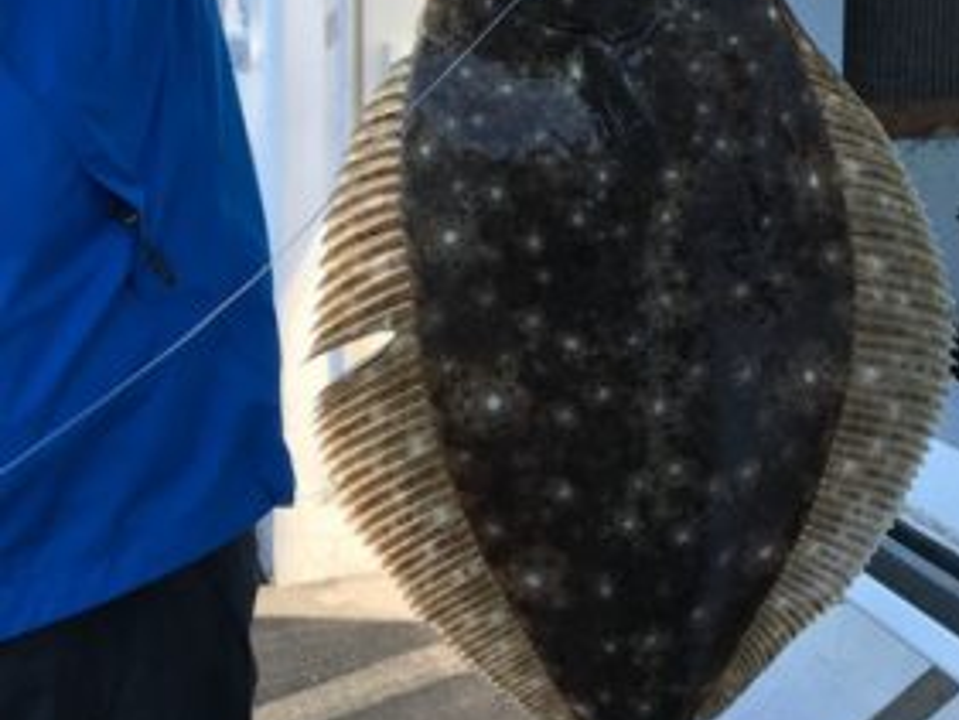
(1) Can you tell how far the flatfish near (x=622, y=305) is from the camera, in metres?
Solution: 0.879 m
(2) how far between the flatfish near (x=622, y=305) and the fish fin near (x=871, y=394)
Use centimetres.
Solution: 11.2 cm
